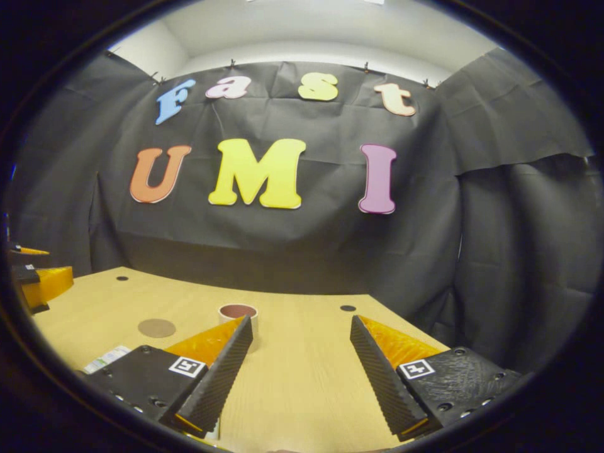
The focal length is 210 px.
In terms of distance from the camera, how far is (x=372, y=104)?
786mm

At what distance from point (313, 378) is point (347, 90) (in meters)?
1.239

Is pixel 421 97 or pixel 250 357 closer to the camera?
pixel 250 357

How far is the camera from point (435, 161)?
72.7 cm

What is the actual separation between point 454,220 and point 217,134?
1108 millimetres

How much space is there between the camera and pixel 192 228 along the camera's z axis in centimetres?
69.5

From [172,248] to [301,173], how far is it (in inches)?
24.06

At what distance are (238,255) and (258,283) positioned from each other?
0.460 ft

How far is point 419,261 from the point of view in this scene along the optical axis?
2.309ft

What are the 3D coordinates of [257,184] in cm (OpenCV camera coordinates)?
(-16.6, -17.7, 72.3)

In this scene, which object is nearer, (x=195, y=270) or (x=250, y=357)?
(x=250, y=357)

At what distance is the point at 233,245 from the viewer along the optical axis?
2.312ft

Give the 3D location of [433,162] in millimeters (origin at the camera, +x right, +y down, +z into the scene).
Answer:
(595, -334, 726)

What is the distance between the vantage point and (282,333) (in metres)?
0.420

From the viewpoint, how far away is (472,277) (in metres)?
0.566

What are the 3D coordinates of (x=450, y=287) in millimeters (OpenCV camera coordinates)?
(668, 309, 684)

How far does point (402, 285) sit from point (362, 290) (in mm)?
172

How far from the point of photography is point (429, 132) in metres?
0.738

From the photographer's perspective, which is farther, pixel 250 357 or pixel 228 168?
pixel 228 168

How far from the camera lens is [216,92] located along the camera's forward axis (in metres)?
0.750

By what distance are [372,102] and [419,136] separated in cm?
30.5
